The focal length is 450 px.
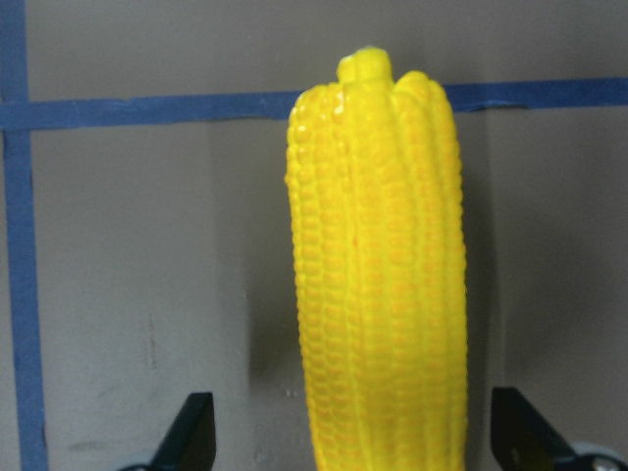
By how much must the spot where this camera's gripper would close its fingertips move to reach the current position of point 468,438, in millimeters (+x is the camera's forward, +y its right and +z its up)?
(1, 42, -13)

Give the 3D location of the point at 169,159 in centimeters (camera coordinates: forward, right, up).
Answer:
(15.9, -5.3, 2.6)

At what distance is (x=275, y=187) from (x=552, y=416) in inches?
5.08

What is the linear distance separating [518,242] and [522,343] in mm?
36

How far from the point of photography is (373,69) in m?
0.12

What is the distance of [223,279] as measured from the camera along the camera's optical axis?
0.527ft

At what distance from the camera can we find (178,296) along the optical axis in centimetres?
16.1

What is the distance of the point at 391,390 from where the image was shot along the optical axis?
11.9cm

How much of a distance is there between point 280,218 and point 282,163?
0.02 metres

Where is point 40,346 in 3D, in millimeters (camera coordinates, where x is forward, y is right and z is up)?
(161, -100, -41)

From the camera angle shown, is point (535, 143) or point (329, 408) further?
point (535, 143)

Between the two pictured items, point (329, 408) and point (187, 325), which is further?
point (187, 325)

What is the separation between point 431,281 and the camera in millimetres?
118

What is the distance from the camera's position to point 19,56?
15.7 centimetres

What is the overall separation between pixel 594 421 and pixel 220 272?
0.475 ft

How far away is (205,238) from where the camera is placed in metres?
0.16

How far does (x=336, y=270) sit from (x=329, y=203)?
1.8 centimetres

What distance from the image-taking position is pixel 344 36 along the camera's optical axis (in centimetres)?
15.8

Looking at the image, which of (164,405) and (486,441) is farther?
(164,405)

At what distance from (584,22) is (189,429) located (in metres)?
0.18

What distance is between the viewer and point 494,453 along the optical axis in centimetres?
12.9

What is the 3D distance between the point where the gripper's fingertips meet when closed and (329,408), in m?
0.04

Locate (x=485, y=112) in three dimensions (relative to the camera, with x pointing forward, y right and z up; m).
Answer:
(0.158, 0.058, 0.042)

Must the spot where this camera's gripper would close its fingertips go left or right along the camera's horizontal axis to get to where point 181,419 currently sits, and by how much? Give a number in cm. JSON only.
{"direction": "left", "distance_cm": 4.9}
